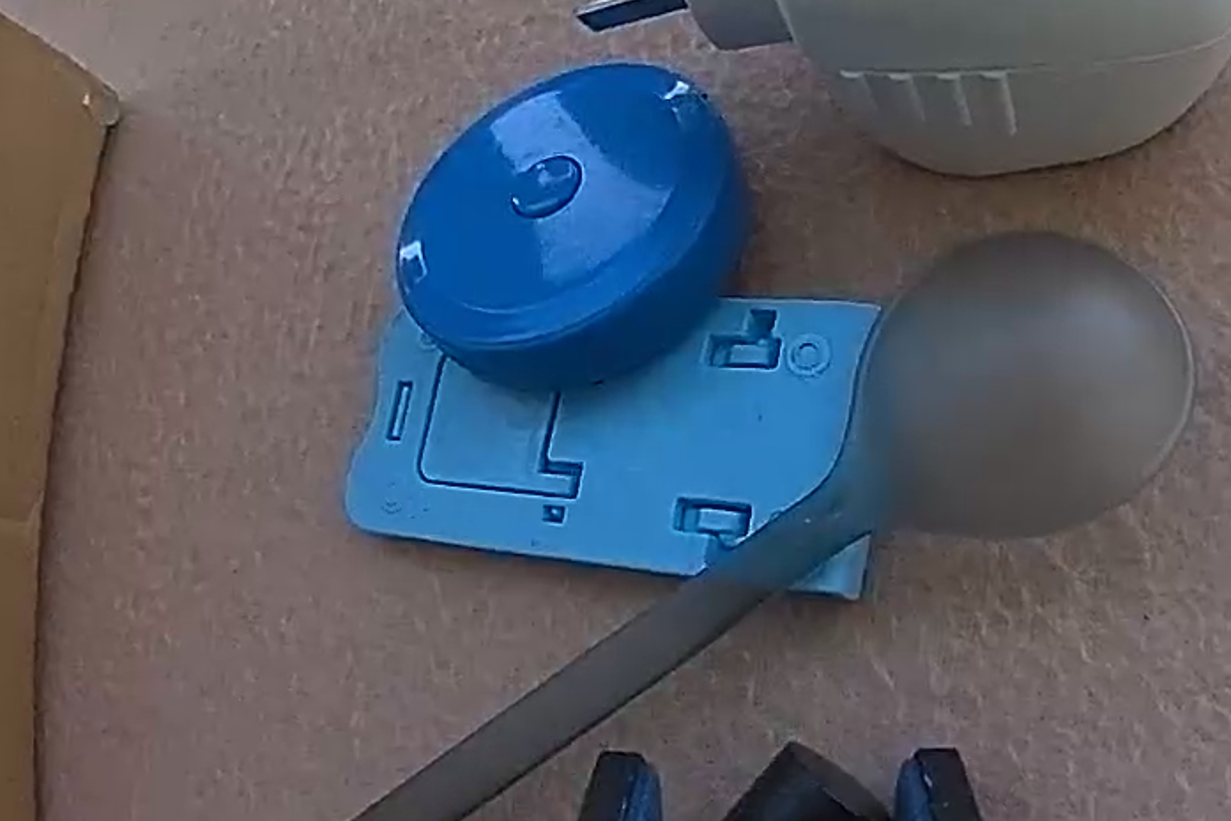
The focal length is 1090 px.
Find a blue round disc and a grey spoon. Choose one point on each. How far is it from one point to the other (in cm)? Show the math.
Blue round disc: pixel (577, 227), depth ≈ 13.5 cm
Grey spoon: pixel (1030, 379), depth ≈ 11.7 cm
Difference in the image plane ≈ 5.7 cm
Depth difference = 13.5 - 11.7 = 1.8 cm
Straight-line distance = sqrt(difference in the image plane^2 + depth difference^2) = sqrt(5.7^2 + 1.8^2) = 6.0 cm
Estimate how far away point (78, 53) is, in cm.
21.1
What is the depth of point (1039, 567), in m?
0.129
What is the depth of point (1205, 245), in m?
0.131
